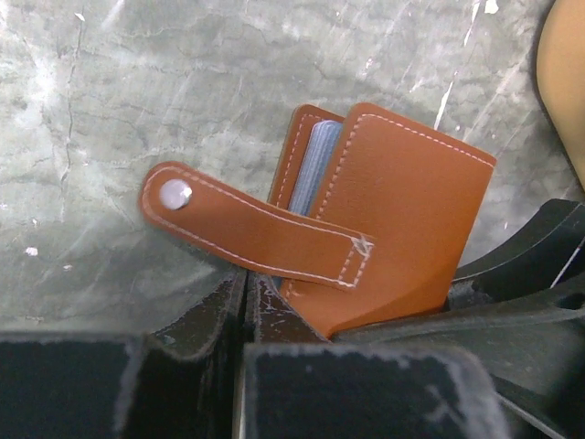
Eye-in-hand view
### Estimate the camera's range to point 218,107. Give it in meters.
That's 0.130 m.

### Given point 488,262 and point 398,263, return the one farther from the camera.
It's point 488,262.

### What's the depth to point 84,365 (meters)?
Its depth is about 0.031 m.

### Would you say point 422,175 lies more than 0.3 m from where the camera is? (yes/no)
No

